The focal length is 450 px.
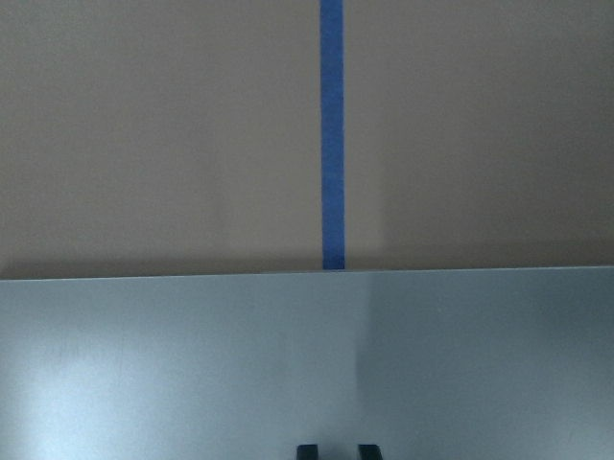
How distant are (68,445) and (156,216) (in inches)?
4.12

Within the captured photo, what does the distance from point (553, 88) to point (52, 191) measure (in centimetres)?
21.7

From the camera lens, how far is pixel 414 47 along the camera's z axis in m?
0.187

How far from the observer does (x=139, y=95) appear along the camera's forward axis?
0.188 metres

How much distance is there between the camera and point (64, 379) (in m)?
0.188

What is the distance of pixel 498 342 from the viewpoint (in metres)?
0.187

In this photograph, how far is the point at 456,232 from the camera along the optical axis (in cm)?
19.2

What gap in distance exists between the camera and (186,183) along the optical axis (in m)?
0.191

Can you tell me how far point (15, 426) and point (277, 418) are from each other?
112 millimetres

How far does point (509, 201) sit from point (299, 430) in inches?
5.22

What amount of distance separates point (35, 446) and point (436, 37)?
24.3cm

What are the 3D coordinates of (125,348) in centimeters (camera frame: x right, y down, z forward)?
(-7.6, 4.9, 18.7)

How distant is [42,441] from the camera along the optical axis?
189 mm

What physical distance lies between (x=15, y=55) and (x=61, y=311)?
0.110 m

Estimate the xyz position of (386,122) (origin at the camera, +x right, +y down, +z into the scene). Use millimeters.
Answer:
(33, -47, 189)

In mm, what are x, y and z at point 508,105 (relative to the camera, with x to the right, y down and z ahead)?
(85, -54, 189)

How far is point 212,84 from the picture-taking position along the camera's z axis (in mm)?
188

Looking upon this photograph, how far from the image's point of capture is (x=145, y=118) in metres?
0.189
